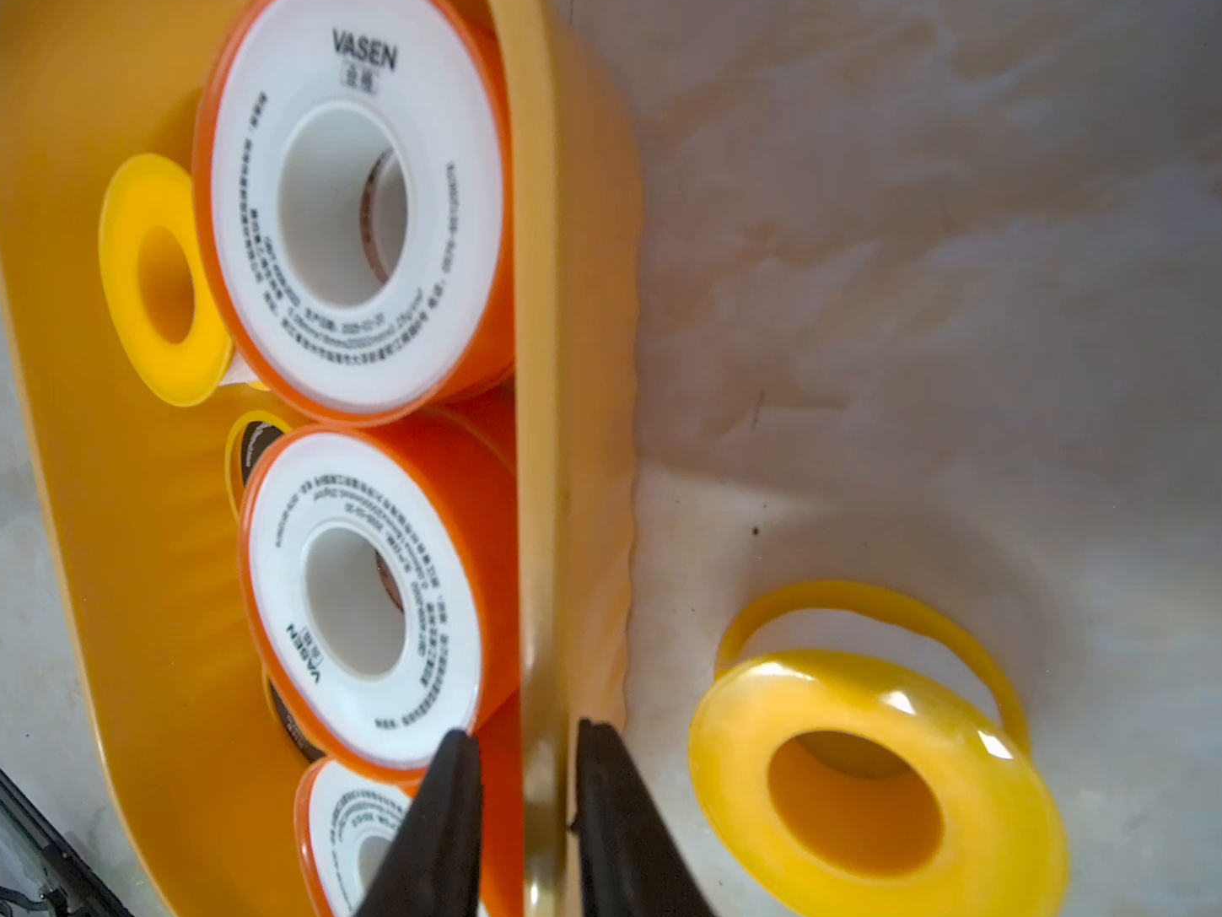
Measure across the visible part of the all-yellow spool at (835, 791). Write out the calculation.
Real size ≈ 6.1 cm
Edge pixels: (717, 832), (1026, 725)
Size in pixels = √((1026 − 717)² + (832 − 725)²) = 327 px
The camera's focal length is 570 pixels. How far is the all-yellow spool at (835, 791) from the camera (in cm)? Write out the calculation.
Distance = focal length × real size / size in pixels = 570 × 6.1 / 327 = 10.6 cm
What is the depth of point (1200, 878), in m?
0.099
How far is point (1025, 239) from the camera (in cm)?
9.4
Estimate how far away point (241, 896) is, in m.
0.178
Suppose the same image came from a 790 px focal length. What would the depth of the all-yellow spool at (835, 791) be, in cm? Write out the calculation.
Distance = focal length × real size / size in pixels = 790 × 6.1 / 327 = 14.7 cm
